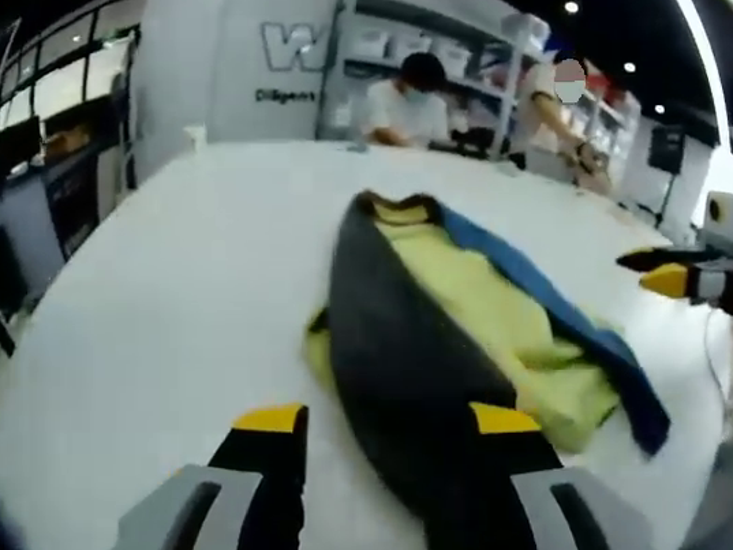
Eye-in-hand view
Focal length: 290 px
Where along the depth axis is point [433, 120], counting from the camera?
4.1 feet.
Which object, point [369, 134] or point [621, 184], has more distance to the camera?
Point [621, 184].
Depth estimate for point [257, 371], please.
0.6 feet.
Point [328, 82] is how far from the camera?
6.9 feet.
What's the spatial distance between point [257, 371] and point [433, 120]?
4.7 feet.
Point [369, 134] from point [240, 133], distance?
4.9 feet.
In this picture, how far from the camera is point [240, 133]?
7.0 feet.
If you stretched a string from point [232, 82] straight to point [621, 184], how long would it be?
17.9 feet.
